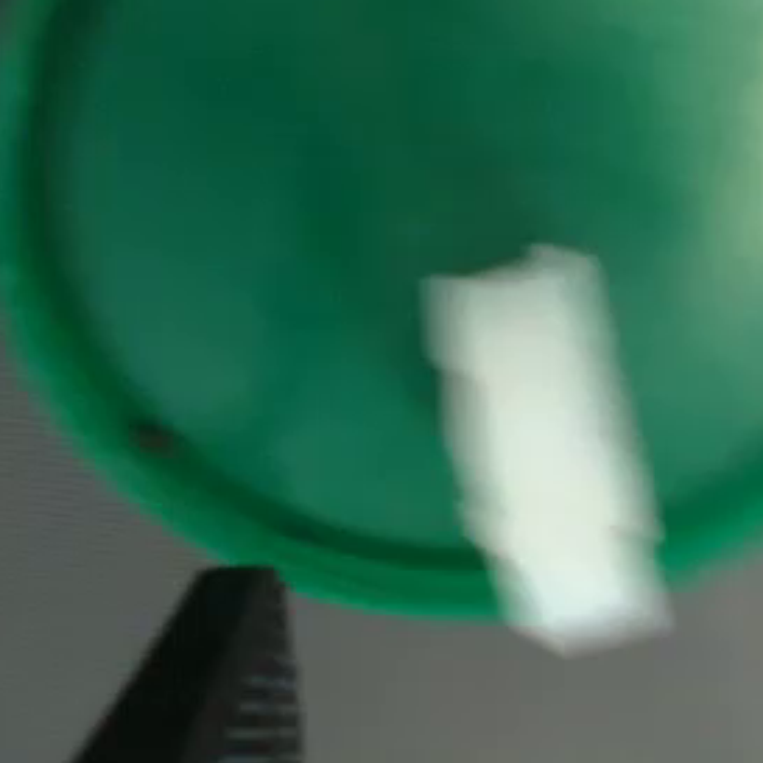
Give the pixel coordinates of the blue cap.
not found
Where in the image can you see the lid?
x=465, y=18
